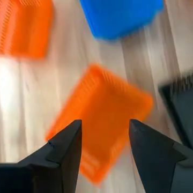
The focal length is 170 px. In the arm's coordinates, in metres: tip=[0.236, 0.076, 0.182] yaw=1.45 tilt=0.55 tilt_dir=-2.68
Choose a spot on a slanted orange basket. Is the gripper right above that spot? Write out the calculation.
Slanted orange basket: pixel (98, 120)
Going straight down, the gripper lands at: (135, 120)
Offset right in the image ≈ -0.066 m
Offset up in the image ≈ -0.001 m
Image right, in the arm's axes = (cos(yaw), sin(yaw)) = (cos(1.45), sin(1.45)) = (0.121, 0.993)
Image up, in the arm's axes = (-sin(yaw), cos(yaw)) = (-0.993, 0.121)
Move = offset right × image right + offset up × image up = -0.066 × (0.121, 0.993) + (-0.001) × (-0.993, 0.121) = (-0.007, -0.066) m
Target = tip + move = (0.236, 0.076) + (-0.007, -0.066) = (0.229, 0.010) m
Length of the move = √((-0.007)² + (-0.066)²) = 0.066 m
Lined up (within 0.02 m)? 0.066 ≥ 0.02, so no
